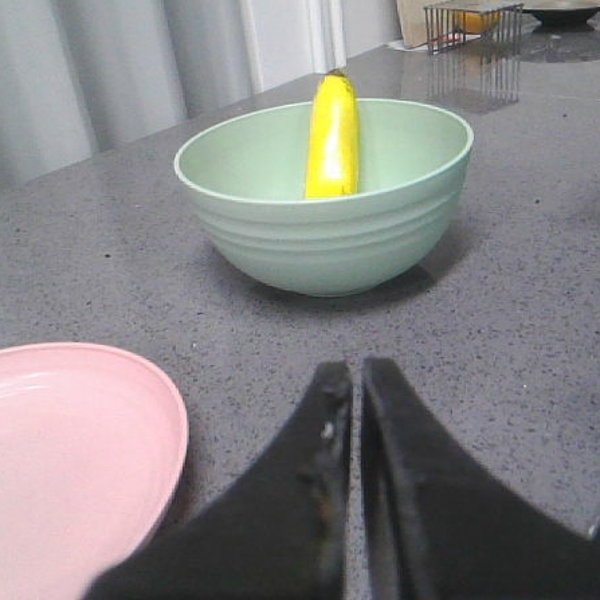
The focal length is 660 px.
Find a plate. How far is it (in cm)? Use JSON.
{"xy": [557, 6], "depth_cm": 115.3}
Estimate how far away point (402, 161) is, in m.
0.499
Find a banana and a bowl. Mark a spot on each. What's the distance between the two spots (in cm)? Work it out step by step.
Banana: pixel (333, 130), depth ≈ 48.5 cm
Bowl: pixel (342, 244), depth ≈ 36.2 cm
Difference across the image ≈ 8.5 cm
Depth difference = 48.5 - 36.2 = 12.3 cm
Straight-line distance = sqrt(difference across the image^2 + depth difference^2) = sqrt(8.5^2 + 12.3^2) = 15.0 cm
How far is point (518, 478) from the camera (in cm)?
30.7
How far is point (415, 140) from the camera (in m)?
0.490
